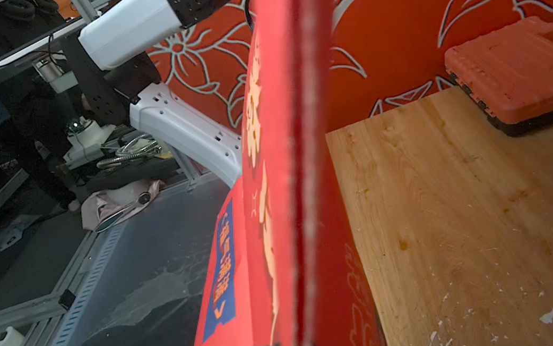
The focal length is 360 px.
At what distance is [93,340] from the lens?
617 mm

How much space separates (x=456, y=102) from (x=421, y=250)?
34.9cm

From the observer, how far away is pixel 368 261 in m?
0.501

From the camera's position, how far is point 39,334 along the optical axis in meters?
0.689

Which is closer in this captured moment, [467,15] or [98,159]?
[467,15]

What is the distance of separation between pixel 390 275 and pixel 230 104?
0.507m

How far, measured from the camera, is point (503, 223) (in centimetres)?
45.3

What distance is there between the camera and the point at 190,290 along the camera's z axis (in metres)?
0.608

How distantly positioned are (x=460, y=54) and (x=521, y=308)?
49.2 cm

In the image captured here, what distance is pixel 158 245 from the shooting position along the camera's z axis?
74.6cm

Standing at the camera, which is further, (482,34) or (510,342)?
(482,34)

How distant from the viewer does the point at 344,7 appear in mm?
695

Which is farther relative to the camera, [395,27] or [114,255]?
[114,255]

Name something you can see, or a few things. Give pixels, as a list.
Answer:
- bag [290, 68]

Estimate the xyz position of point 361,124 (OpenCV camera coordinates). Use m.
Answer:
(0.188, -0.100, 0.766)

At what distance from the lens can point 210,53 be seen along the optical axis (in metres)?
0.752

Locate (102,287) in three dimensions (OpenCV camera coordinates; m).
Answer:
(-0.335, 0.205, 0.718)

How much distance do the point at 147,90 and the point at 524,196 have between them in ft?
1.763
